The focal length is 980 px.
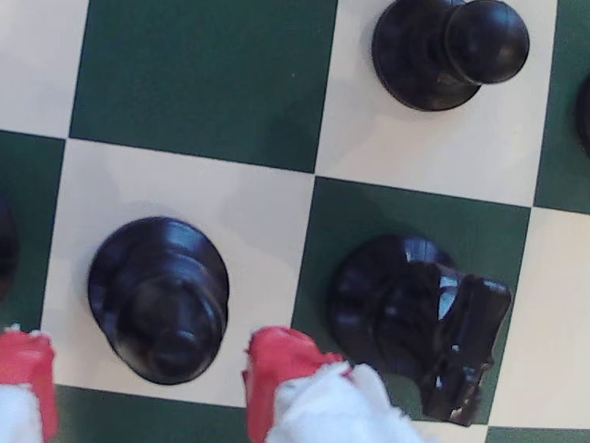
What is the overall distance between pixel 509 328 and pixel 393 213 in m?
0.03

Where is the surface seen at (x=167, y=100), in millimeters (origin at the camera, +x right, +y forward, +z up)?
(-19, 142, 18)

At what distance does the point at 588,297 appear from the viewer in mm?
158

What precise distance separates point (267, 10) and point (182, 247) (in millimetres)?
38

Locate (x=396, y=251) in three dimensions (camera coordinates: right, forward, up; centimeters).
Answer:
(1.5, 14.5, -0.5)

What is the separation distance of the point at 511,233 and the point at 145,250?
60 millimetres

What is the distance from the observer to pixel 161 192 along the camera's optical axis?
143mm

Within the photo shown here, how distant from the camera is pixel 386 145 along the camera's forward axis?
148 mm

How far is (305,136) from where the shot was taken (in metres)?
0.15

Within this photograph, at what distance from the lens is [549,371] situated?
0.16 m

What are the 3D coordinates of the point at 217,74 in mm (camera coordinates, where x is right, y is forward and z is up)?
(-11, 143, 22)

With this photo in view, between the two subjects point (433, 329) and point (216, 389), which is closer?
point (433, 329)

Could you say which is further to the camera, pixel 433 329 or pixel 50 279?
pixel 50 279

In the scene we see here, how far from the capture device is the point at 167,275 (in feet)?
0.38

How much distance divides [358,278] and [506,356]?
3.2 cm

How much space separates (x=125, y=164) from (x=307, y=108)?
1.12 inches

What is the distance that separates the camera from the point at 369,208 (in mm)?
149

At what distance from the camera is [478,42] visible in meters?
0.12

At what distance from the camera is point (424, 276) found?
13.0 cm

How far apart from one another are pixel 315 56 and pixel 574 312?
62 millimetres
